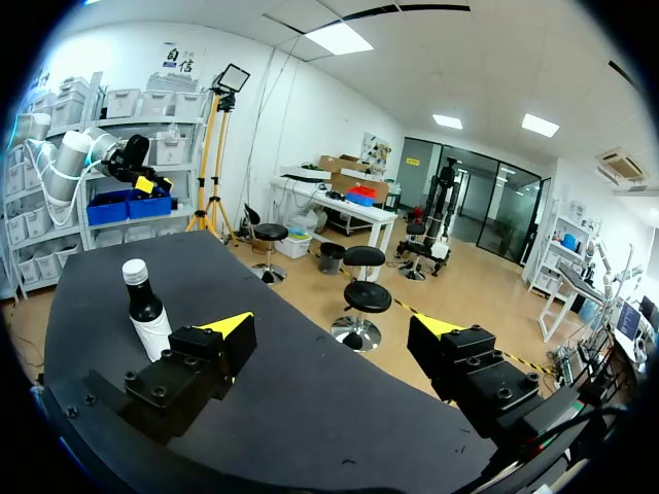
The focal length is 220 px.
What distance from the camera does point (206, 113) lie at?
4.715 feet

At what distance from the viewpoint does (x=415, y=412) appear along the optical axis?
0.894ft

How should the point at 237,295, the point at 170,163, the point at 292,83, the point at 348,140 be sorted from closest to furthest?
1. the point at 237,295
2. the point at 170,163
3. the point at 292,83
4. the point at 348,140

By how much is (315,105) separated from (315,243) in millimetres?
2124

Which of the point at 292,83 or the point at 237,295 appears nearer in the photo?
the point at 237,295

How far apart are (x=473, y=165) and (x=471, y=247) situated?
76.85 inches

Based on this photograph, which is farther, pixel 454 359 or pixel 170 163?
pixel 170 163

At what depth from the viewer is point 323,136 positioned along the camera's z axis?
320.8 cm

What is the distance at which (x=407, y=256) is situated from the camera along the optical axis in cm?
330.0

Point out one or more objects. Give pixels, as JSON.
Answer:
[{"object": "bottle", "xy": [144, 308]}]

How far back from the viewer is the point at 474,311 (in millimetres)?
2060

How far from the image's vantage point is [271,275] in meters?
2.04

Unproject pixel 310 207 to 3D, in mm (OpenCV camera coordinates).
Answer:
(-371, -566, 3341)

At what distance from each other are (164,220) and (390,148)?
4.82m

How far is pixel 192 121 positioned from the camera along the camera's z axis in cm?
135.9

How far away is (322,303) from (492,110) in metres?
3.44

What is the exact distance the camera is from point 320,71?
2.57 meters

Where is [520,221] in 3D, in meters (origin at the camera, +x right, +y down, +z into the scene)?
(4.163, -0.488, 3.499)
